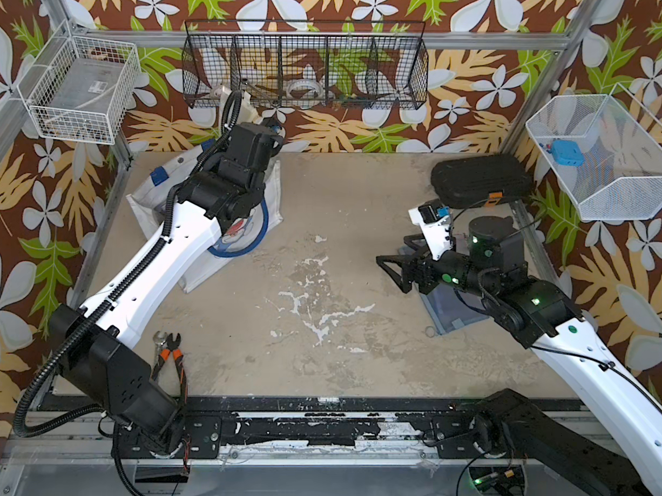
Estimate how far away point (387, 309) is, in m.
0.926
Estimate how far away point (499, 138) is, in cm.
123.0
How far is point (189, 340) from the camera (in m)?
0.893
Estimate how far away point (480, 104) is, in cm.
112.9
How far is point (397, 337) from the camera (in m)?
0.887
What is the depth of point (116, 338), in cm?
41.9
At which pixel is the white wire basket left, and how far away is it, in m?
(83, 84), 0.881 m
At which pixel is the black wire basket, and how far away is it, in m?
(236, 63), 0.986 m
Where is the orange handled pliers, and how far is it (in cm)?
(172, 342), 87.2 cm
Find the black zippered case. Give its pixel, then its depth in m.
(486, 189), 1.076 m
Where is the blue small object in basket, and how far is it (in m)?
(564, 152), 0.873 m
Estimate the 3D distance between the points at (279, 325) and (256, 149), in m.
0.491
